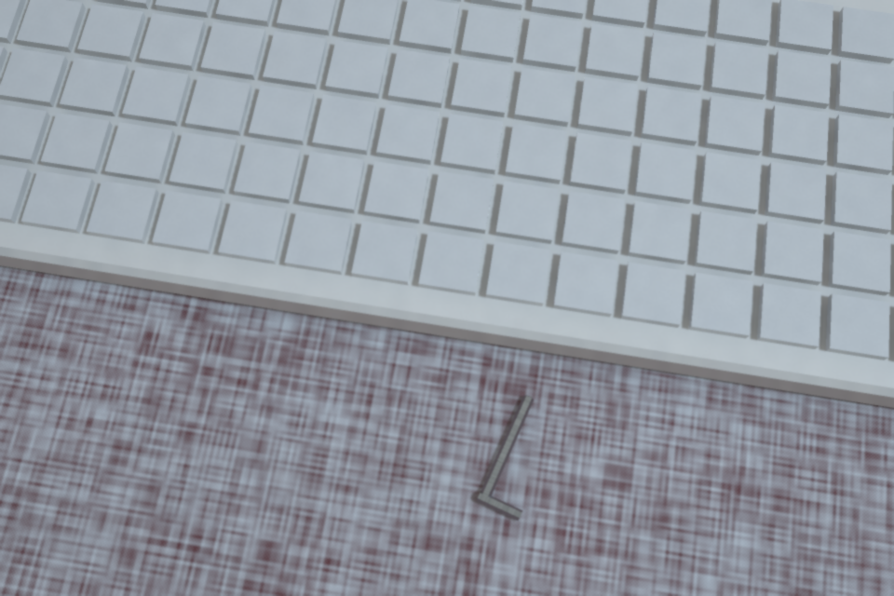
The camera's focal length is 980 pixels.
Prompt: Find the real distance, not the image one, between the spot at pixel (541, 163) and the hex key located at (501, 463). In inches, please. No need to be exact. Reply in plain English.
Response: 3in or so.

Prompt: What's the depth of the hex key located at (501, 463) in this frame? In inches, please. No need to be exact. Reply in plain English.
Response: 11in.

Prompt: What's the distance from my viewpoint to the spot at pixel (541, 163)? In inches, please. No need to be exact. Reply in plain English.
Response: It's 11in away.

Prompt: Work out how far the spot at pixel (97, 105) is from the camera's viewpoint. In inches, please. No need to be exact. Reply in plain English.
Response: Roughly 11in from the viewpoint.

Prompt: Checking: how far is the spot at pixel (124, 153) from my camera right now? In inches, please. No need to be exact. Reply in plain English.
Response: I'd estimate 11in.

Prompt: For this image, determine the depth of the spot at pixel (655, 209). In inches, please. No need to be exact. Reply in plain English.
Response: Somewhere near 11in.

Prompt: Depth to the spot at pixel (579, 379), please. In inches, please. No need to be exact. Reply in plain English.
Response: Estimated at 11in.

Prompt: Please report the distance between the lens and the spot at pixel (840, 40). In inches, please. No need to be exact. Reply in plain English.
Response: It's 12in away.

